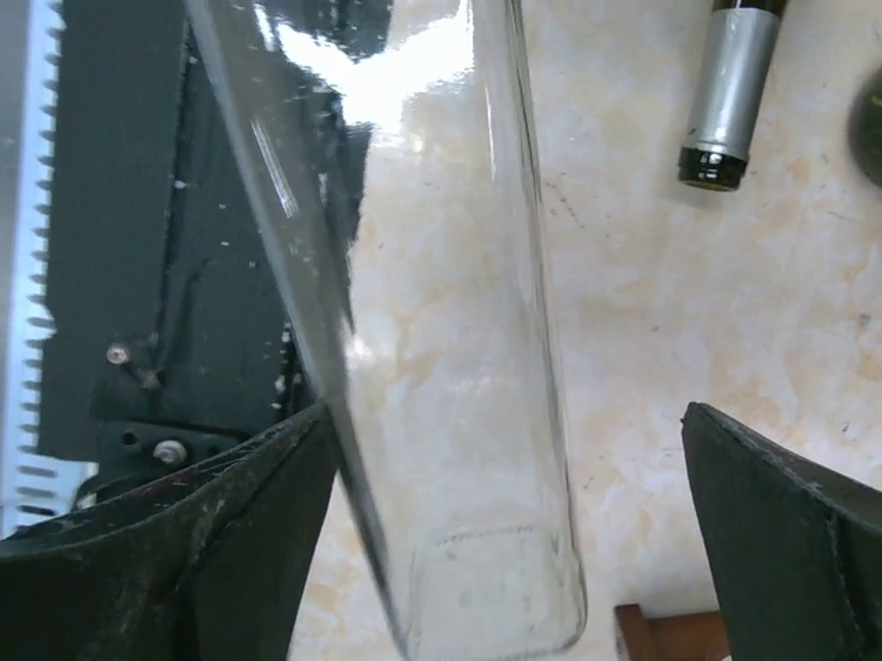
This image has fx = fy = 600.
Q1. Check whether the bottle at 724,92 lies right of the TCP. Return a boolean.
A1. true

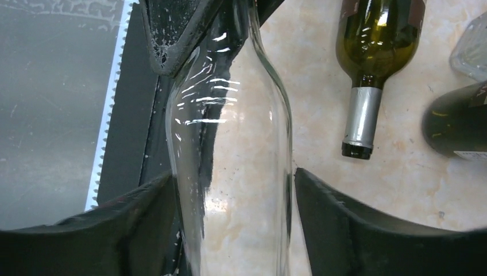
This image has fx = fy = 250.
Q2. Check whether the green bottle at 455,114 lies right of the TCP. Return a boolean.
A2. true

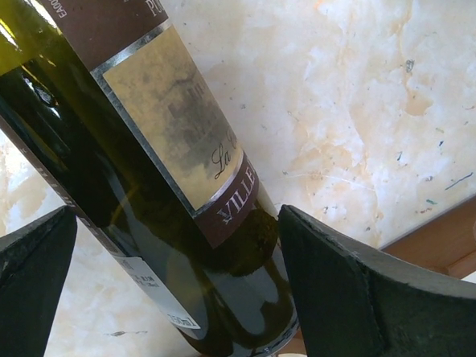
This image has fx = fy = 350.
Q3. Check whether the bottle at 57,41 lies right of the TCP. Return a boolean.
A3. false

